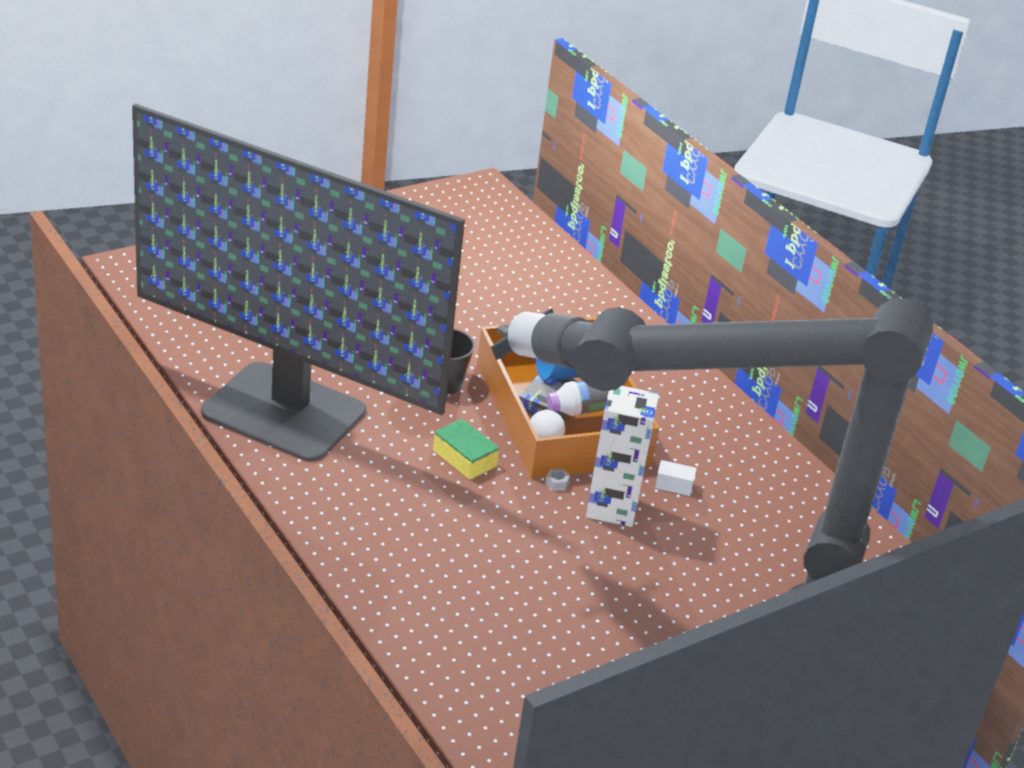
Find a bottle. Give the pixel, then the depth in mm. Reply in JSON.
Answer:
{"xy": [577, 399], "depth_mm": 2694}

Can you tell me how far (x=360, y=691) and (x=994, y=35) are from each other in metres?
4.118

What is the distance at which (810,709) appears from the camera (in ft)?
7.447

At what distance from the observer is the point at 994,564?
91.42 inches

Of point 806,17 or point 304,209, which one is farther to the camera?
point 806,17

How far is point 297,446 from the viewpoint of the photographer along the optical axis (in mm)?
2620

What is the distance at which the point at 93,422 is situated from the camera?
2.878m

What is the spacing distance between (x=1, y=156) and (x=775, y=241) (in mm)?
2536

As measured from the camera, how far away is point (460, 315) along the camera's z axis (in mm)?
2966

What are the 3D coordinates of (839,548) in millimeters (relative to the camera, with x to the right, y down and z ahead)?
(439, 221, 2308)

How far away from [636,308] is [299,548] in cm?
87.0

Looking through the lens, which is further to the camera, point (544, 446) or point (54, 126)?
point (54, 126)

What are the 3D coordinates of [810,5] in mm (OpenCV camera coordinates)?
(782, -991, 4507)

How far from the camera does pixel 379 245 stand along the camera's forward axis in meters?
2.434

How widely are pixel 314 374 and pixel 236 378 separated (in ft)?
0.420

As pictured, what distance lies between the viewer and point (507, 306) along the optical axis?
3.004m

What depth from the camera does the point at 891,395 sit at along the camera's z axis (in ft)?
7.117

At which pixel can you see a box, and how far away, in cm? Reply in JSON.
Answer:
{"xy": [621, 455], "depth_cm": 249.5}

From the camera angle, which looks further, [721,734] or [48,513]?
[48,513]
